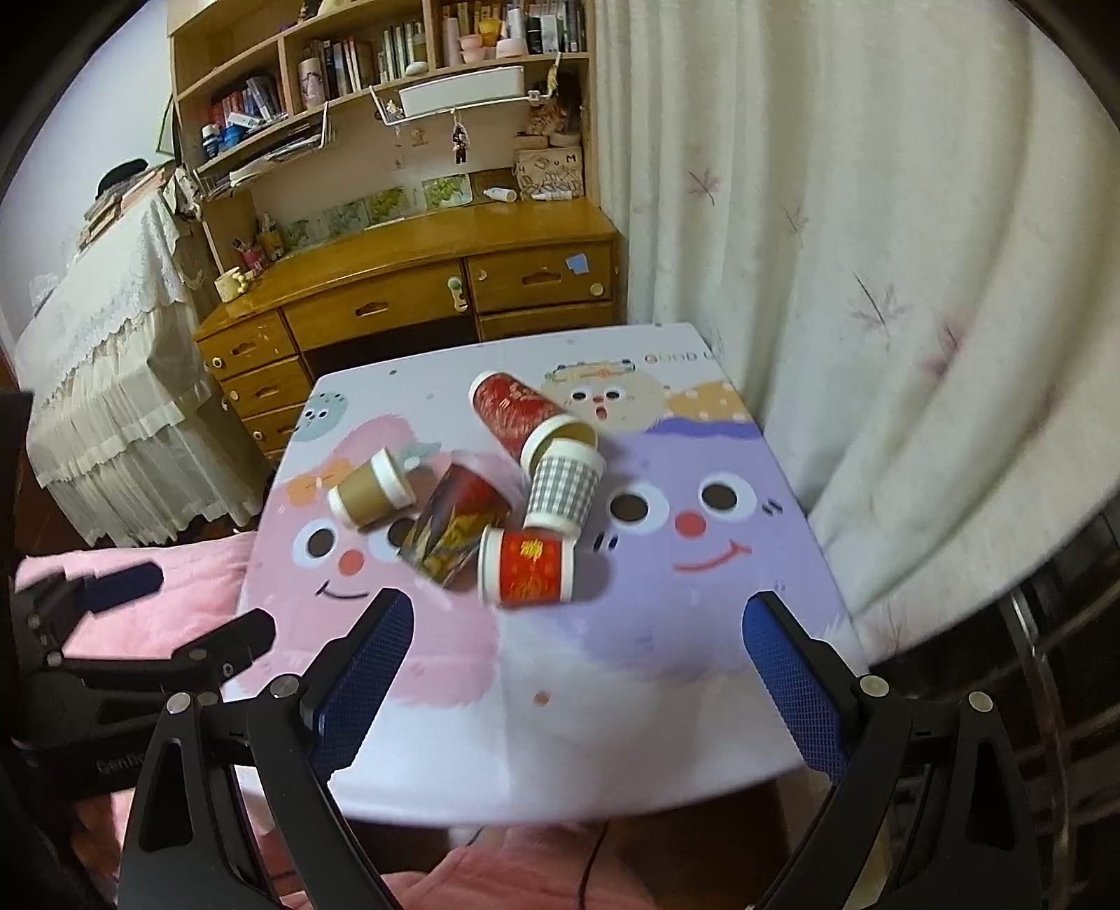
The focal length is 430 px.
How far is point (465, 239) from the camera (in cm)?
107.9
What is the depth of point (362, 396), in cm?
72.0
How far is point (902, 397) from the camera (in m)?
0.292
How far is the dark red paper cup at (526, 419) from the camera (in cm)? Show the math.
Real span ≈ 8.3 cm
Edges: (501, 443), (549, 400)
Span in pixels = √((549 − 501)² + (443 − 400)²) = 64 px
Depth = focal length × real span / span in pixels = 430 × 8.3 / 64 = 55.8 cm
